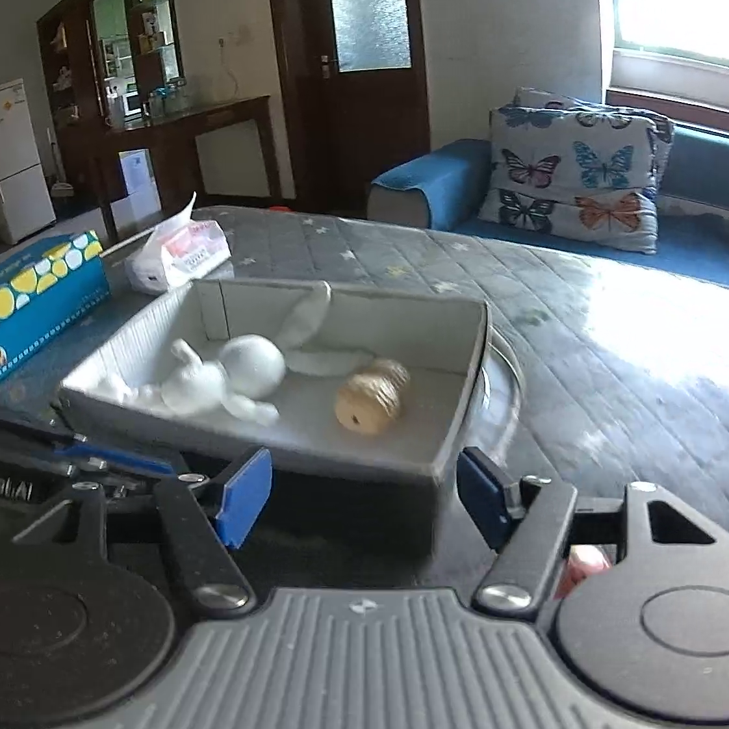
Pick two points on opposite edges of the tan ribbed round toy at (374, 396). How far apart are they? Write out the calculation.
Physical size ≈ 4.4 cm
Edges: (340, 387), (401, 404)
Apparent size = √((401 - 340)² + (404 - 387)²) = 63 px
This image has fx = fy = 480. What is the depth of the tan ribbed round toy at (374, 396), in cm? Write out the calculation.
Depth = focal length · physical size / apparent size = 480 · 4.4 / 63 = 33.5 cm
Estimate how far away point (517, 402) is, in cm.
36.5
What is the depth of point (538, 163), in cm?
148.9
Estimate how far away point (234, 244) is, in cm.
70.9
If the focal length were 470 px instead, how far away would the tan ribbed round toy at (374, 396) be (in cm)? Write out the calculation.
Depth = focal length · physical size / apparent size = 470 · 4.4 / 63 = 32.8 cm
